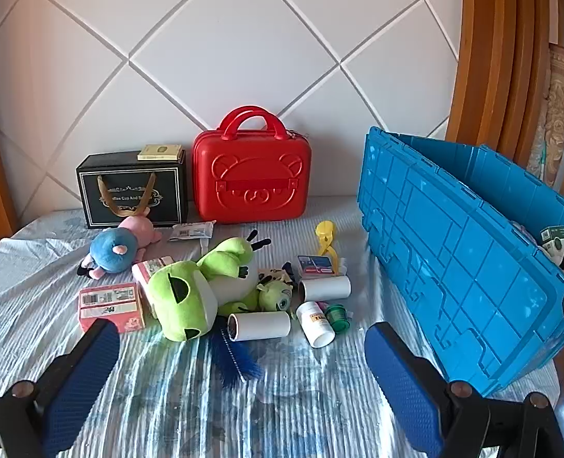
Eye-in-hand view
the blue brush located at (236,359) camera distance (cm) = 47.3
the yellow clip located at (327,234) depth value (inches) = 29.9
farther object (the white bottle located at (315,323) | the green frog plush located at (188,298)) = white bottle
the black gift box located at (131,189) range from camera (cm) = 70.5
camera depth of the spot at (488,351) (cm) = 34.2
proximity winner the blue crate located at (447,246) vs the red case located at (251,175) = blue crate
